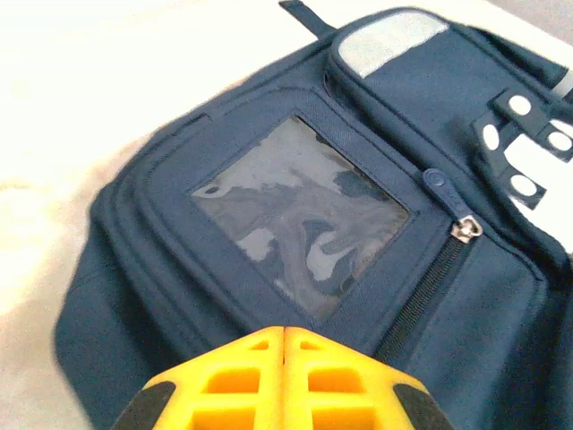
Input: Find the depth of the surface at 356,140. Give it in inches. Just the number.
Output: 7.3
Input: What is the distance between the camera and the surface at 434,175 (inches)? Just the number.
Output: 7.0
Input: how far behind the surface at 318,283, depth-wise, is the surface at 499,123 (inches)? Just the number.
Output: 2.8
